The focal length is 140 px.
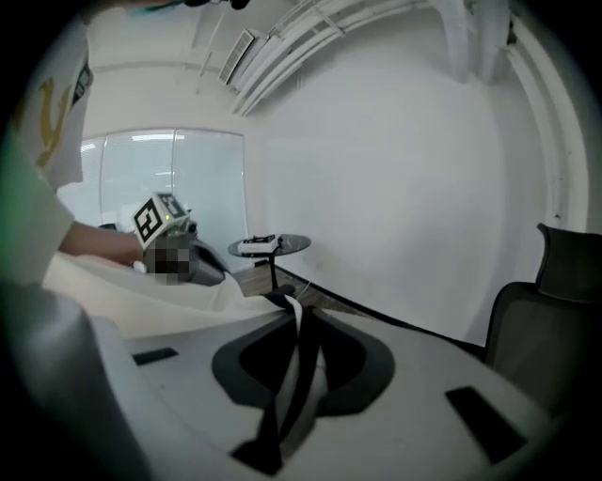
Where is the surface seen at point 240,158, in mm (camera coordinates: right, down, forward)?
(-1090, -1367, 2088)

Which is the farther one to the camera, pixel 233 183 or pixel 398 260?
pixel 233 183

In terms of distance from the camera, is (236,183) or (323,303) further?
(236,183)

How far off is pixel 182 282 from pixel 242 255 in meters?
0.899

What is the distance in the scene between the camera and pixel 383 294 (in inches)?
44.80

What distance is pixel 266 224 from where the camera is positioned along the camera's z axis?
237.7 centimetres

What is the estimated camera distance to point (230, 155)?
1.978 metres

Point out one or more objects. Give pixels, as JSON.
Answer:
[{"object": "black-trimmed strip", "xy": [294, 370]}]

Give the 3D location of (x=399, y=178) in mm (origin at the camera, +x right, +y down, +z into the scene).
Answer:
(691, -448, 880)

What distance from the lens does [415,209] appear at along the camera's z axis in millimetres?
846

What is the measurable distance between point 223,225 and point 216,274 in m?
2.241

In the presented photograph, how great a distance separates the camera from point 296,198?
1.721 metres

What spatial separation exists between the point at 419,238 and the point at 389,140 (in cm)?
76.5

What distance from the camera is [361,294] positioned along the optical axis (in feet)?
4.292

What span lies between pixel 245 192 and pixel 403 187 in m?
2.225

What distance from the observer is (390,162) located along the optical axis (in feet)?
2.937

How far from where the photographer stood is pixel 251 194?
90.15 inches
